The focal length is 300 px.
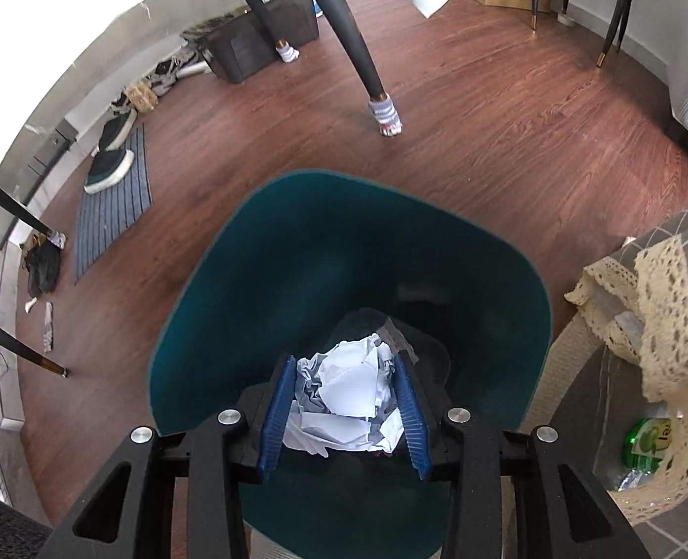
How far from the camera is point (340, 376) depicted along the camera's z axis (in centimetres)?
11.0

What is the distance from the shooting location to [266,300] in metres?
0.28

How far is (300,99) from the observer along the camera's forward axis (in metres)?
0.68

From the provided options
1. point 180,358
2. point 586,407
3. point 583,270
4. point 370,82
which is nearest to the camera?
point 180,358

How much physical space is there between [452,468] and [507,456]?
17 millimetres

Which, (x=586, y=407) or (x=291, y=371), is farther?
(x=586, y=407)

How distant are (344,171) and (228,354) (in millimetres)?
428

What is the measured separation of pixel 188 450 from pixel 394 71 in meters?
0.86

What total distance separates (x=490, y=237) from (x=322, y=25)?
1.21 metres

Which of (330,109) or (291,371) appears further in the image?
(330,109)

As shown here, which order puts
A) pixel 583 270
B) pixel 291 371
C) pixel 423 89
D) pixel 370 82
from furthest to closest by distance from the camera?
pixel 423 89, pixel 370 82, pixel 583 270, pixel 291 371

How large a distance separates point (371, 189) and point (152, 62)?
1.44 metres

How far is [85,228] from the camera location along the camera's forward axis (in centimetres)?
74.2

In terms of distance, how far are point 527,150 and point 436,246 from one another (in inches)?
19.10

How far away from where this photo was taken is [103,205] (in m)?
0.75

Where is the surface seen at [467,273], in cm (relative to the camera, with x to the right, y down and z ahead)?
(9.2, -0.5, 21.4)

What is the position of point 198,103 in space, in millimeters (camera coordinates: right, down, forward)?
(-493, -594, 815)

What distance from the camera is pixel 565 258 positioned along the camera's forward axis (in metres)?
0.41

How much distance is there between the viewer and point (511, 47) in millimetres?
640

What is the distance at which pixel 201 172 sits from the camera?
26.06 inches

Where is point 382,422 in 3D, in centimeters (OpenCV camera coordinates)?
(1.5, 5.4, 10.6)

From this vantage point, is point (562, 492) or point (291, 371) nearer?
point (562, 492)

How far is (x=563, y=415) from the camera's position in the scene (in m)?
0.24
